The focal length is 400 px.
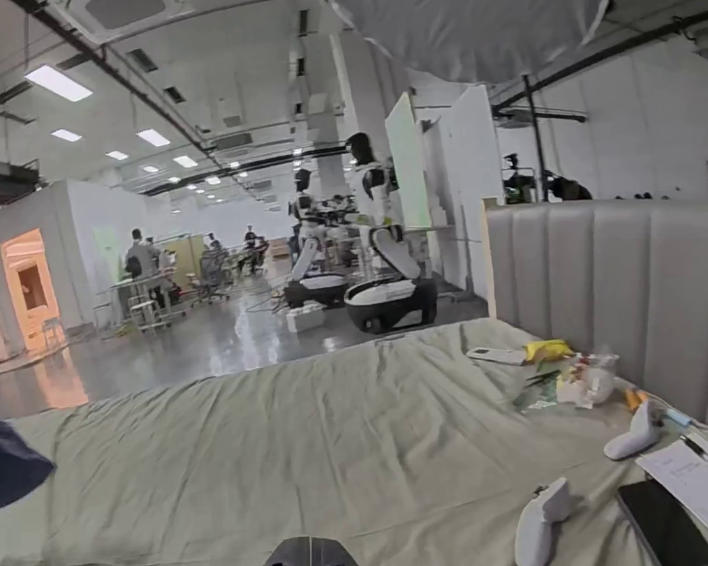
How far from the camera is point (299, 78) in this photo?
23.970 feet

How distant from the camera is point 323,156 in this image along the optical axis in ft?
24.767

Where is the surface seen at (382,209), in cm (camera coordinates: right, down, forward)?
(21.7, -54.8, 294.0)

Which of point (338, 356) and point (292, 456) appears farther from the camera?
point (338, 356)

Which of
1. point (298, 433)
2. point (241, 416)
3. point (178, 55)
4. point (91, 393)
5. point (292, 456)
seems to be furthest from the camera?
point (178, 55)

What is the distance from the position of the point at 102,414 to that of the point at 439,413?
0.916 meters

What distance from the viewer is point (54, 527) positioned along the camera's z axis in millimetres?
428

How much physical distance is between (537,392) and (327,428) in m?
0.413

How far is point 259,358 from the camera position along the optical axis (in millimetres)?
3062

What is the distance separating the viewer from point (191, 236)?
6.708 meters

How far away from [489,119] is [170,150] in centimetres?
667.4

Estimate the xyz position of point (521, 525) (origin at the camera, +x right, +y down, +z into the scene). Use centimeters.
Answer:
(20.0, 26.2, 36.6)

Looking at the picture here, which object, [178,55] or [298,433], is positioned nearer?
[298,433]

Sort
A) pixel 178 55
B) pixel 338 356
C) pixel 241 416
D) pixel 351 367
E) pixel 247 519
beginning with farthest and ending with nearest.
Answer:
pixel 178 55 → pixel 338 356 → pixel 351 367 → pixel 241 416 → pixel 247 519

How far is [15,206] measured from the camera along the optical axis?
571.8 centimetres

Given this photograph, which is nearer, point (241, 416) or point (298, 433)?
point (298, 433)

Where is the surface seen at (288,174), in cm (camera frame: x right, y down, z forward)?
(-120.0, -210.8, 745.6)

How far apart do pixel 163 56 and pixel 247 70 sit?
174.2 centimetres

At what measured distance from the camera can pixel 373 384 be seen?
867 millimetres

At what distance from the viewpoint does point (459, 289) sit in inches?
158.00

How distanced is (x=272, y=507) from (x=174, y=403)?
1.914 ft

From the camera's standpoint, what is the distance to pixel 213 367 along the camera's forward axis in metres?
3.071

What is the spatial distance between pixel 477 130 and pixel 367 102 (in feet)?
11.947
